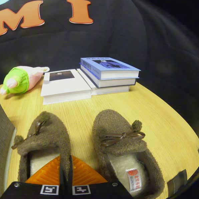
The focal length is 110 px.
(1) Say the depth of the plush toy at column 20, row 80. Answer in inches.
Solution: 11.9
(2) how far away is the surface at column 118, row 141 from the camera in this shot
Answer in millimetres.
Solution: 133
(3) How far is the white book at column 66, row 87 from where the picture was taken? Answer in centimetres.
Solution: 35.1
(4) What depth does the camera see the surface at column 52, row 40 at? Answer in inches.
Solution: 21.1
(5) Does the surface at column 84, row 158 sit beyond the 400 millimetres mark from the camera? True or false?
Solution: False
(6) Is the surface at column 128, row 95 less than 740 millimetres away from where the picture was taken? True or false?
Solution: True
